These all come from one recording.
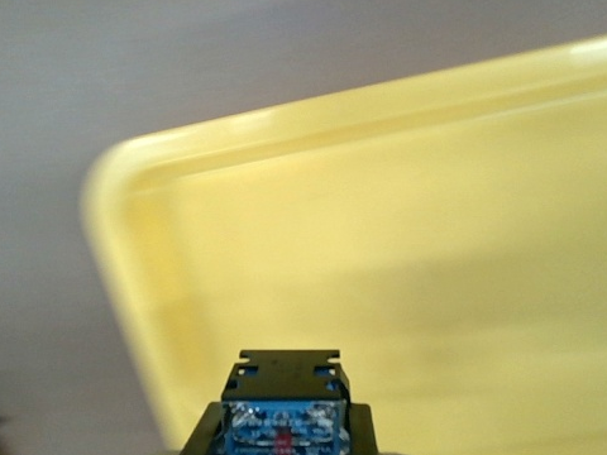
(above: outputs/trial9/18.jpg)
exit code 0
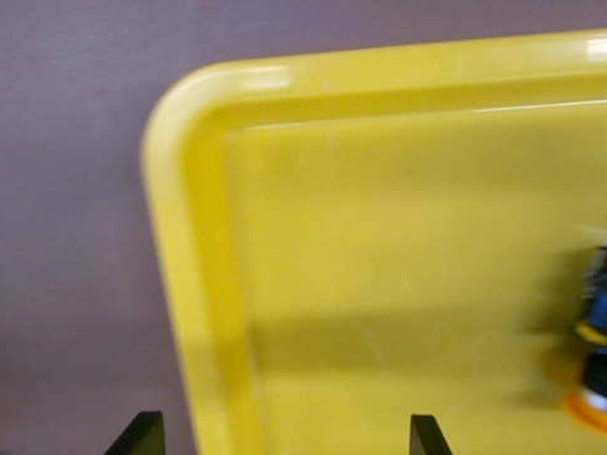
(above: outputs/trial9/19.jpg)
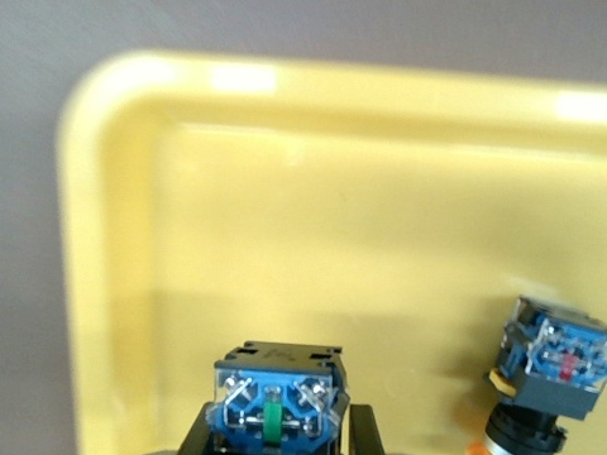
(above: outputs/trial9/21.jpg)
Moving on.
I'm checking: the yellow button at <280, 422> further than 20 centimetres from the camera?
no
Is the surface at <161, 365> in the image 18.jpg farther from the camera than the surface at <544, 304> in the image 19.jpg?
yes
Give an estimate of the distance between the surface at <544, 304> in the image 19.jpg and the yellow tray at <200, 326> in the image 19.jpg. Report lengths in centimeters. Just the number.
15.5
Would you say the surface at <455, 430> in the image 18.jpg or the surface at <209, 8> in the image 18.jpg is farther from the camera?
surface at <455, 430> in the image 18.jpg
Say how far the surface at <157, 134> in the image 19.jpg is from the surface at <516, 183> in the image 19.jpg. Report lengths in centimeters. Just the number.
14.7
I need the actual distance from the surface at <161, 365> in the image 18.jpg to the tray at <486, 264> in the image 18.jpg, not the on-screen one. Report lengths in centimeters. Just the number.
17.7
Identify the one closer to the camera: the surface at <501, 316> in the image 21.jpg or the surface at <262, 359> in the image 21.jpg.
surface at <262, 359> in the image 21.jpg
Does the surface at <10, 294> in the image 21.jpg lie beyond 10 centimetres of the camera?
yes
